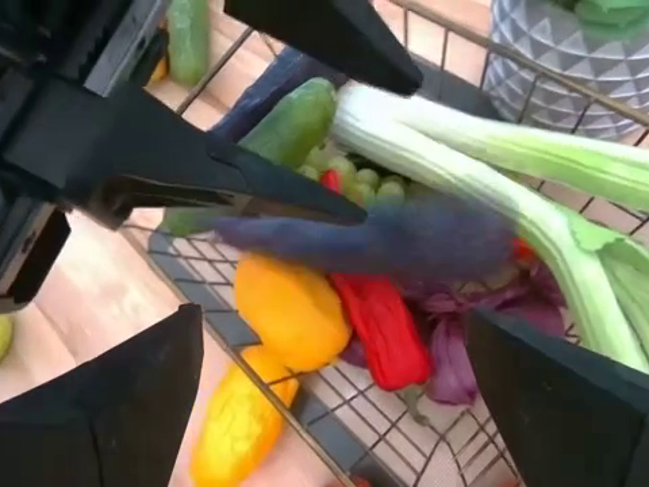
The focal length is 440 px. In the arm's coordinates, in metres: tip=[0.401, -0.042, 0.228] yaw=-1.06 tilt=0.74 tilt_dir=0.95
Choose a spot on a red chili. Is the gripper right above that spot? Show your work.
Red chili: at (384, 332)
Going straight down, the gripper lands at: (412, 353)
Gap right in the image ≈ -0.013 m
Gap up in the image ≈ 0.012 m
Image right, in the arm's axes = (cos(yaw), sin(yaw)) = (cos(-1.06), sin(-1.06)) = (0.489, -0.872)
Image up, in the arm's axes = (-sin(yaw), cos(yaw)) = (0.872, 0.489)
Move = gap right × image right + gap up × image up = -0.013 × (0.489, -0.872) + 0.012 × (0.872, 0.489) = (0.004, 0.017) m
New position = tip + move = (0.401, -0.042) + (0.004, 0.017) = (0.405, -0.025) m
Distance to move = √(0.004² + 0.017²) = 0.017 m
Lined up (within 0.02 m)? 0.017 < 0.02, so yes
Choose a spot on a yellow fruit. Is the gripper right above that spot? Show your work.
Yellow fruit: at (291, 311)
Going straight down, the gripper lands at: (412, 353)
Gap right in the image ≈ -0.058 m
Gap up in the image ≈ 0.022 m
Image right, in the arm's axes = (cos(yaw), sin(yaw)) = (cos(-1.06), sin(-1.06)) = (0.489, -0.872)
Image up, in the arm's axes = (-sin(yaw), cos(yaw)) = (0.872, 0.489)
Move = gap right × image right + gap up × image up = -0.058 × (0.489, -0.872) + 0.022 × (0.872, 0.489) = (-0.009, 0.061) m
New position = tip + move = (0.401, -0.042) + (-0.009, 0.061) = (0.392, 0.019) m
Distance to move = √((-0.009)² + 0.061²) = 0.062 m
Lined up (within 0.02 m)? 0.062 ≥ 0.02, so no
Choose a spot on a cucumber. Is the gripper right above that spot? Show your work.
Cucumber: at (291, 122)
Going straight down, the gripper lands at: (412, 353)
Gap right in the image ≈ -0.053 m
Gap up in the image ≈ 0.127 m
Image right, in the arm's axes = (cos(yaw), sin(yaw)) = (cos(-1.06), sin(-1.06)) = (0.489, -0.872)
Image up, in the arm's axes = (-sin(yaw), cos(yaw)) = (0.872, 0.489)
Move = gap right × image right + gap up × image up = -0.053 × (0.489, -0.872) + 0.127 × (0.872, 0.489) = (0.085, 0.108) m
New position = tip + move = (0.401, -0.042) + (0.085, 0.108) = (0.486, 0.066) m
Distance to move = √(0.085² + 0.108²) = 0.137 m
Lined up (within 0.02 m)? 0.137 ≥ 0.02, so no
